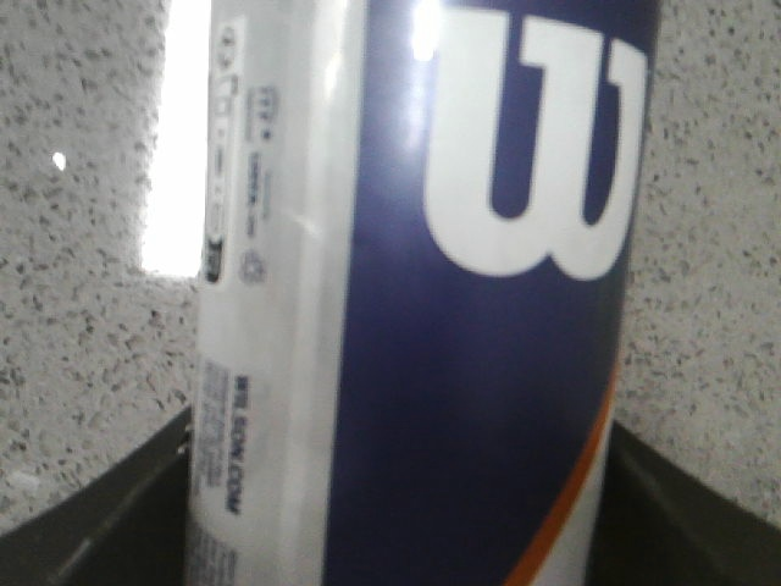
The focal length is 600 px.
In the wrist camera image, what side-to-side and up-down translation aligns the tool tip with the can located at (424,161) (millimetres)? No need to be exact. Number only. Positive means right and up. 1, 59
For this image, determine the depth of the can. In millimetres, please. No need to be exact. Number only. 67
